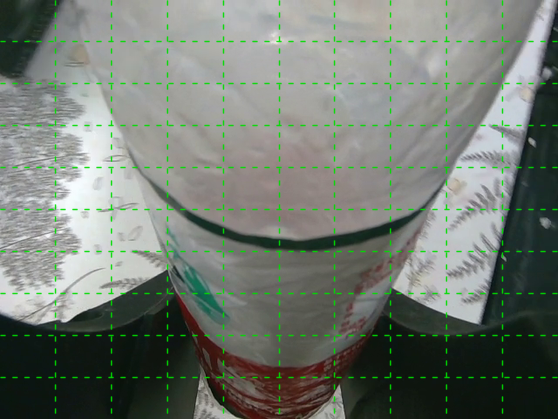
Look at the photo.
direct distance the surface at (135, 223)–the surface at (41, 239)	55 millimeters
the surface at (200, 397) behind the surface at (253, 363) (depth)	134 millimeters
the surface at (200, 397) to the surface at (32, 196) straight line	154 millimeters
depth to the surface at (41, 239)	196 millimeters
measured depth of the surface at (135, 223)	199 millimeters
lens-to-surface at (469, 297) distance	214 millimeters
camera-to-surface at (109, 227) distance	198 millimeters
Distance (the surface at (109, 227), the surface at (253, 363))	157 millimeters
